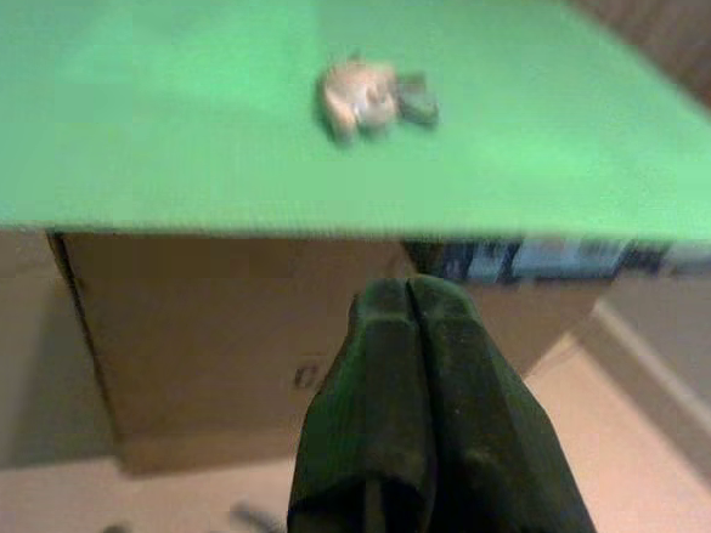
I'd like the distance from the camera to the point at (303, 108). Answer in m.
0.28 meters

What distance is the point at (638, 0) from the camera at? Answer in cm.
82 centimeters

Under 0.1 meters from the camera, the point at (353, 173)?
No

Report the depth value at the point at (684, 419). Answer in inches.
32 inches

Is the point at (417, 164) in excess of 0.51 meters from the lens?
No

